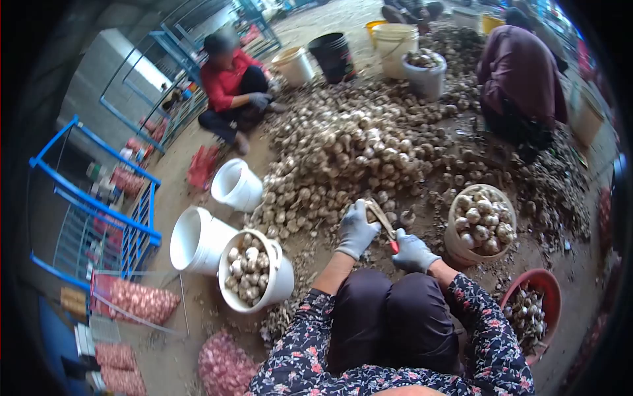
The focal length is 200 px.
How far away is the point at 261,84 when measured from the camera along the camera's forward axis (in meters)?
1.231

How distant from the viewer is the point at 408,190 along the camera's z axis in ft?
2.706

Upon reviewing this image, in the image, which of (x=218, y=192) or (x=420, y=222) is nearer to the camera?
(x=420, y=222)

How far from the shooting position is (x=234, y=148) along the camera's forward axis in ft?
5.043

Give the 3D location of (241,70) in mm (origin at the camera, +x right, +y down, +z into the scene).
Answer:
(-546, -975, 1161)

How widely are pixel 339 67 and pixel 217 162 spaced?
4.091ft

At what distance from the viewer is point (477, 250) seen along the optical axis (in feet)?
1.635

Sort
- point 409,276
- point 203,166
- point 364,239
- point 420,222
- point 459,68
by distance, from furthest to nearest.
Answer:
point 203,166 > point 459,68 > point 420,222 > point 364,239 > point 409,276

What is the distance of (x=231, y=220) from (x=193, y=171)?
2.854 feet

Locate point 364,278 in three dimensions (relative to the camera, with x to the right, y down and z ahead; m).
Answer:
(0.092, 0.144, 0.370)

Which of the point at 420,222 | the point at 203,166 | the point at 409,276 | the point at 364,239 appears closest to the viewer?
the point at 409,276

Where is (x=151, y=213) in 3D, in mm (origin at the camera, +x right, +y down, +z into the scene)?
(-1896, 103, 1747)

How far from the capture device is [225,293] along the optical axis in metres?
0.721

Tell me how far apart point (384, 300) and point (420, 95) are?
113.4 cm

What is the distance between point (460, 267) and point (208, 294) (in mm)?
1376

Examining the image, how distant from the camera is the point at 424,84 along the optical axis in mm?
877

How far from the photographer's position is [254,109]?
1.572 meters

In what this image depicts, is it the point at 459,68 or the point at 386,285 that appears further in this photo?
the point at 459,68

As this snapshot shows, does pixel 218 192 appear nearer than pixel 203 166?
Yes

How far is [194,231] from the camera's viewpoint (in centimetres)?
78.0

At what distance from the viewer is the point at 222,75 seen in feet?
3.611

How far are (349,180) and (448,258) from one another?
21.35 inches

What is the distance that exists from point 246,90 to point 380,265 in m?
1.417
